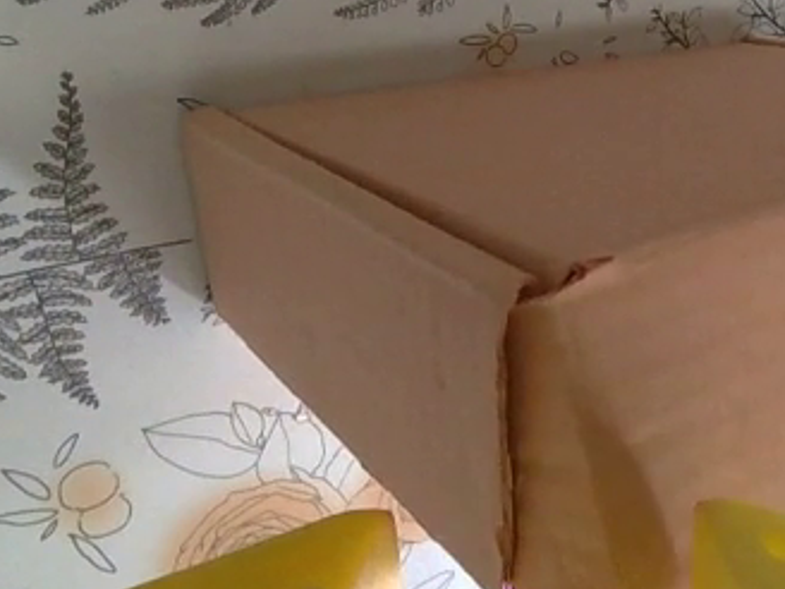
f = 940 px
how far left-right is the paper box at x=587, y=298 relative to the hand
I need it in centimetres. 0.4 centimeters to the right.
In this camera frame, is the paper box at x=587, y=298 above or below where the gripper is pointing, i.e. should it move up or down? Up.
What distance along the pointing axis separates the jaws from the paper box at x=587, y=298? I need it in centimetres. 0.7 centimeters.
